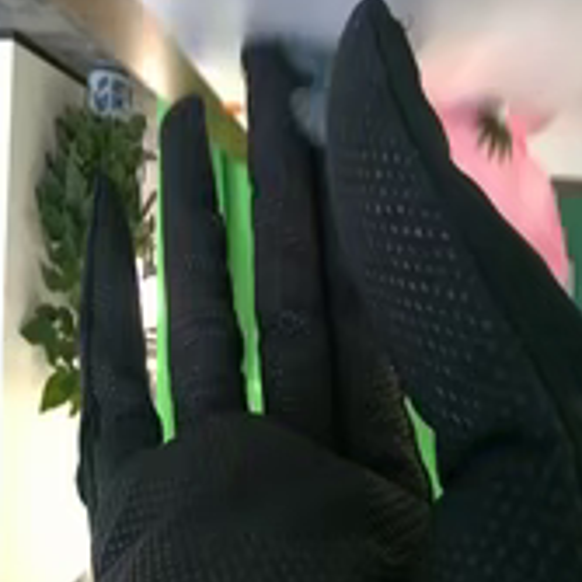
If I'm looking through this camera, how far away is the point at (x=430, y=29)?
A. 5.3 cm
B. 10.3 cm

B. 10.3 cm

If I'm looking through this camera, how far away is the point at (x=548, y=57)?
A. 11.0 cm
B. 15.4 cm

A. 11.0 cm

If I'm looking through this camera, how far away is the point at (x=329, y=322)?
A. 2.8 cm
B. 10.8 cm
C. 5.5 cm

B. 10.8 cm

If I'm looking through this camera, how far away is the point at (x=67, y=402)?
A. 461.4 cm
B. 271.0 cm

B. 271.0 cm

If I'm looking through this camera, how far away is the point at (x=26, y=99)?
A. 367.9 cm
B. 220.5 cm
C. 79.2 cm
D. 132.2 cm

B. 220.5 cm

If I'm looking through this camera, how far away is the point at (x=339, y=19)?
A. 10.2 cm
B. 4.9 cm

A. 10.2 cm

